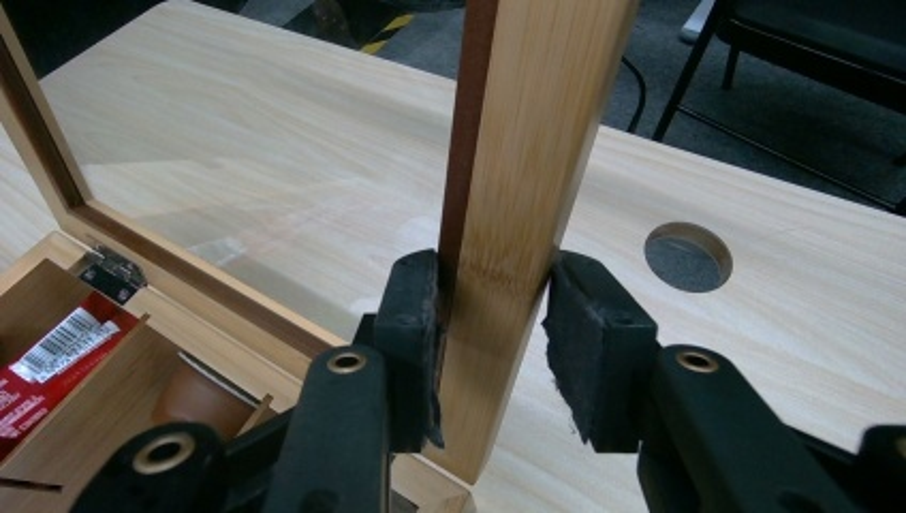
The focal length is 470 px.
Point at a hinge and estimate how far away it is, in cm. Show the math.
Location: (112, 274)
Edge pixels: (102, 291), (125, 257)
Apparent size = √((125 - 102)² + (291 - 257)²) = 41 px
True size ≈ 1.9 cm
Depth = focal length × true size / apparent size = 470 × 1.9 / 41 = 21.8 cm
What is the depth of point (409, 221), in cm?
30.3
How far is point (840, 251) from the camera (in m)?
0.27
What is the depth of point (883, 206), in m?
1.01
